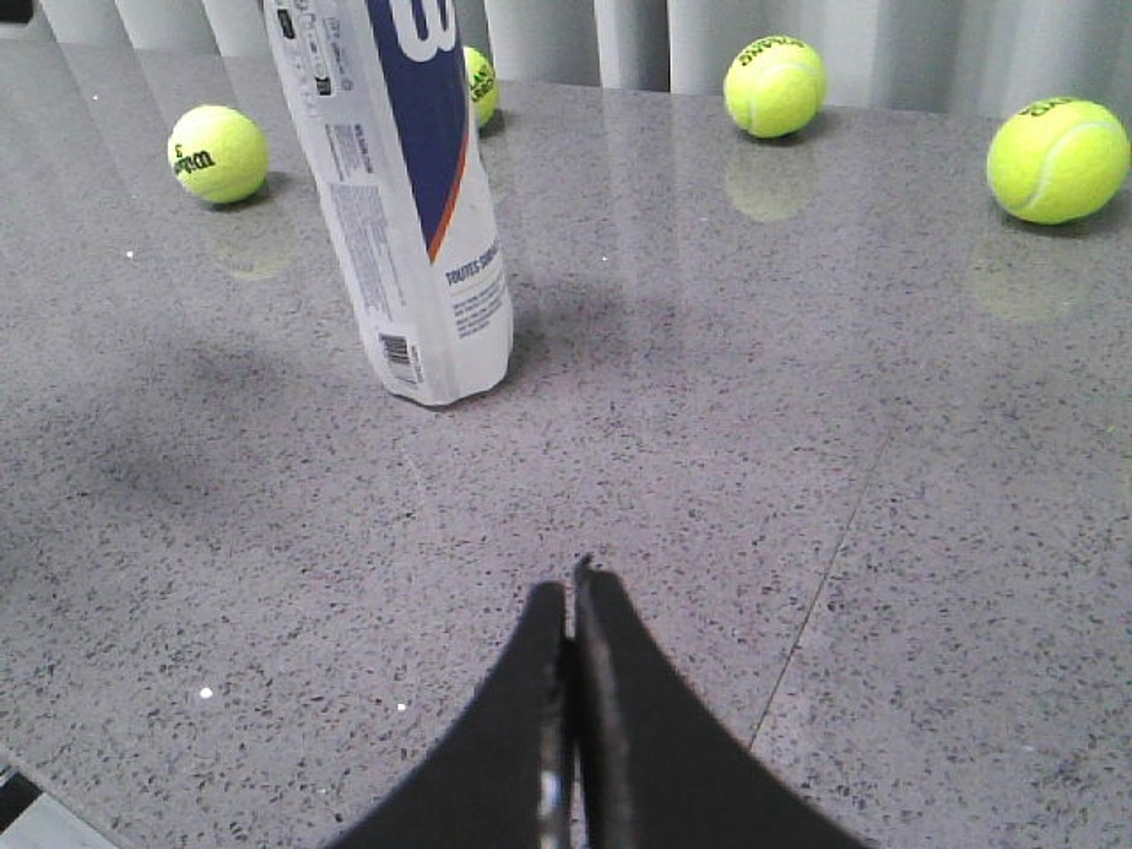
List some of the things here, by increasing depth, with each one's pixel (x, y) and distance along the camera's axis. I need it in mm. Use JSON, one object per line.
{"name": "yellow tennis ball", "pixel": [1058, 160], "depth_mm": 448}
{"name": "yellow tennis ball", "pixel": [775, 85], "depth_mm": 576}
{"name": "yellow tennis ball", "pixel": [218, 154], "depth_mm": 603}
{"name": "yellow tennis ball", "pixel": [483, 87], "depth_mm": 665}

